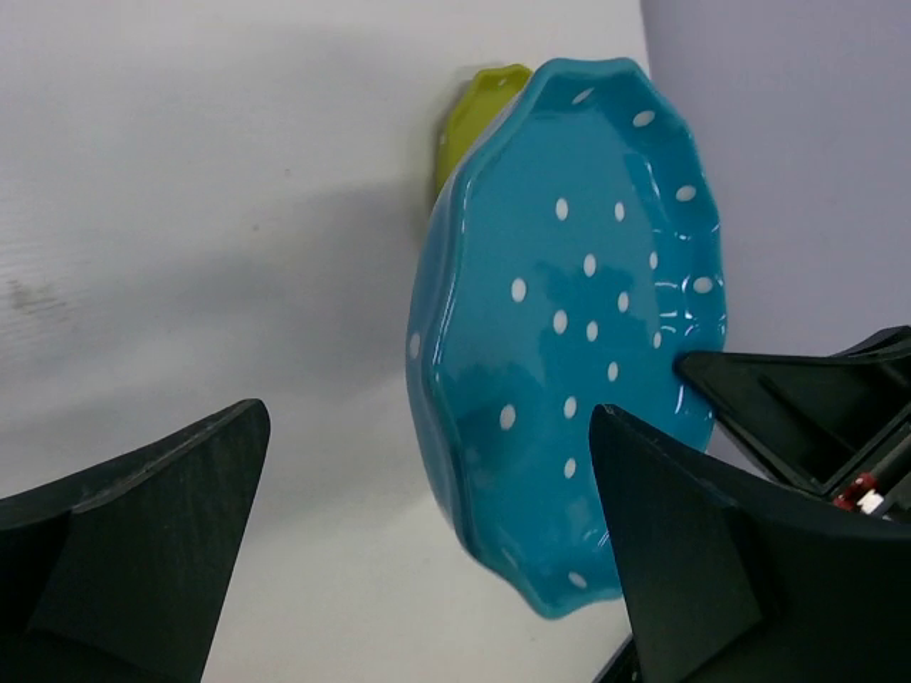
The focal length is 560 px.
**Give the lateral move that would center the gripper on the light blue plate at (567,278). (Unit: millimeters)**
Should be 47 millimeters to the right.

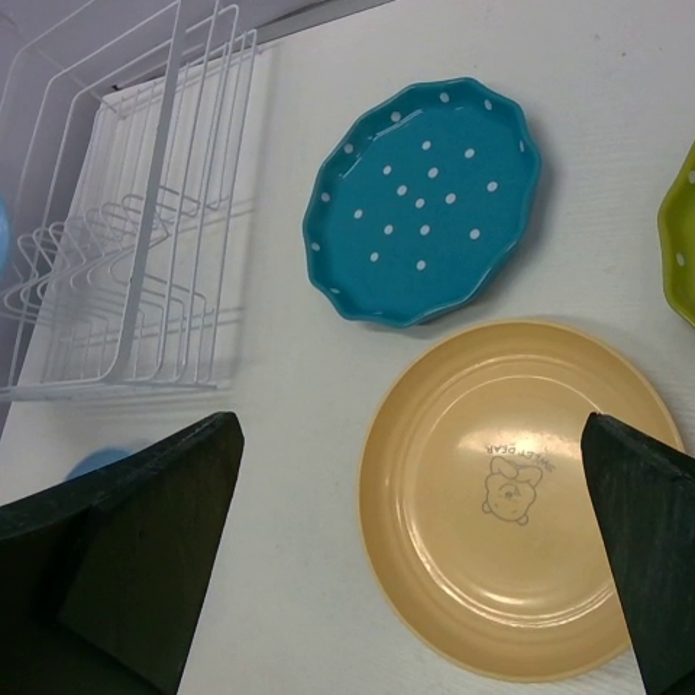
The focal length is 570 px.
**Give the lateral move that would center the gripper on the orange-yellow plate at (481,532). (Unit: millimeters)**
Should be 44 millimeters to the right.

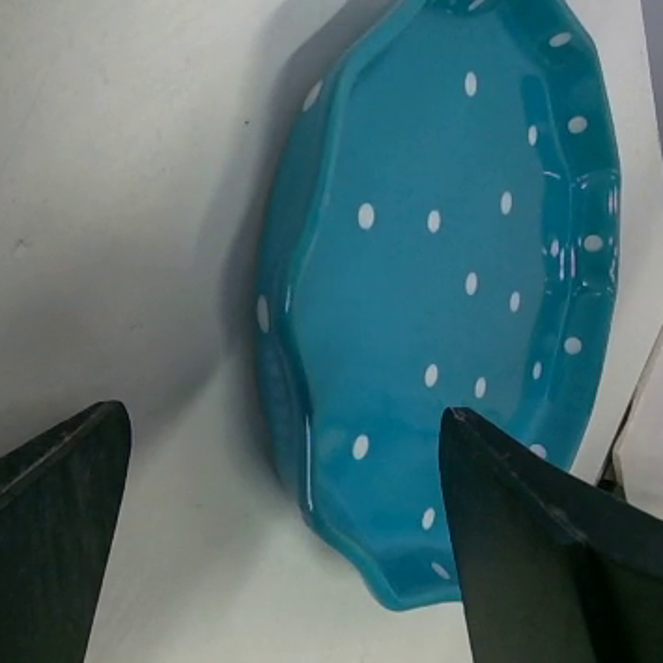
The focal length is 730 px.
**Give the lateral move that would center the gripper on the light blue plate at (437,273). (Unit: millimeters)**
Should be 43 millimeters to the right.

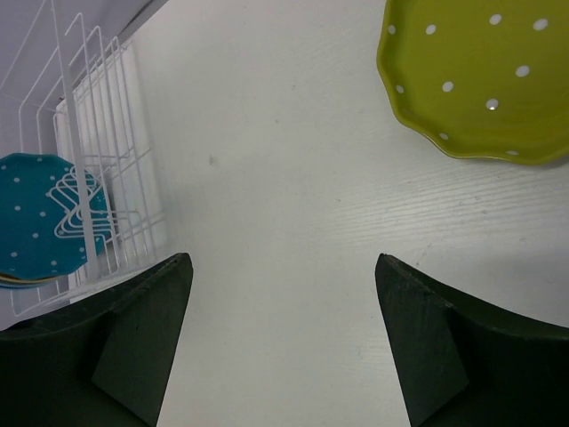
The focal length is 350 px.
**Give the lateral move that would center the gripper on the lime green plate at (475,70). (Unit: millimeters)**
Should be 138 millimeters to the right.

